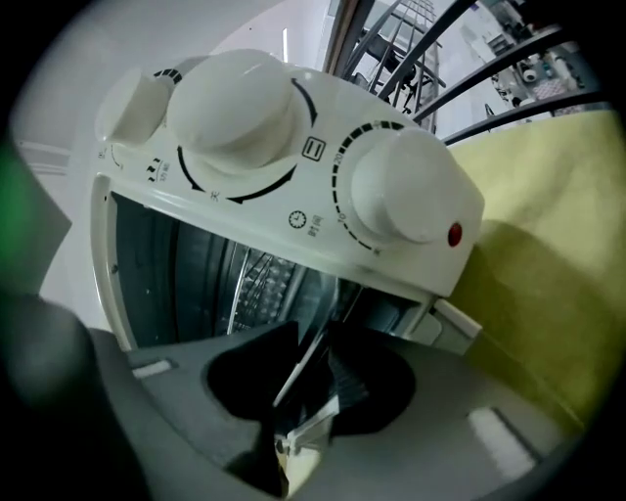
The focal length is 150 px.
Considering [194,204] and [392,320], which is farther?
[392,320]

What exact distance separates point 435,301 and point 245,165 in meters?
0.127

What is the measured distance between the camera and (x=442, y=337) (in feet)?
0.204

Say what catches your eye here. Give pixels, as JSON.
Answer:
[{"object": "red lamp", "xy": [454, 235]}]

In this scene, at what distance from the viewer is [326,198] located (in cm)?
6.2

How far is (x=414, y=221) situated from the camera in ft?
0.162

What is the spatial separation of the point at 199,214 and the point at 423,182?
0.086 m

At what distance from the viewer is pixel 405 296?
0.071 m

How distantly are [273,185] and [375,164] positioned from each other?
0.135ft

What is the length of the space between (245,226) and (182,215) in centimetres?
3.0

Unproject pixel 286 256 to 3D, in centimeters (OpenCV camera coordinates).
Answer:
(-1.1, 0.2, 5.7)

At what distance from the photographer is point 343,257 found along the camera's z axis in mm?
58

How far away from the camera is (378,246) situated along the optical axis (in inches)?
2.24

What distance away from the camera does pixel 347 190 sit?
0.202ft

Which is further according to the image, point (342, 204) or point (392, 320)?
point (392, 320)

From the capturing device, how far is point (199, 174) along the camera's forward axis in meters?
0.053

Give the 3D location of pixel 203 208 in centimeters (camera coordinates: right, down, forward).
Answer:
(-4.2, -1.6, 4.7)

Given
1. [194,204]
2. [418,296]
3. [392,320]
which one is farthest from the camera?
[392,320]
